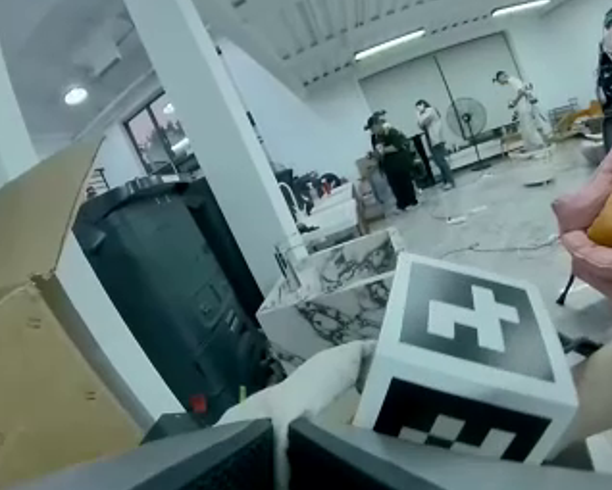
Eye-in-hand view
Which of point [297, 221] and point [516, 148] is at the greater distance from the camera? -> Point [516, 148]
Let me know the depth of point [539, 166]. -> 3.94 m
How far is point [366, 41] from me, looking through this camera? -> 4.46 m
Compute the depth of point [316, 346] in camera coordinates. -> 0.81 m
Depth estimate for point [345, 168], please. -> 6.16 m
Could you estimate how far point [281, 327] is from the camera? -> 0.81 m
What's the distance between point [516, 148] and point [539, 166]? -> 1.21 m
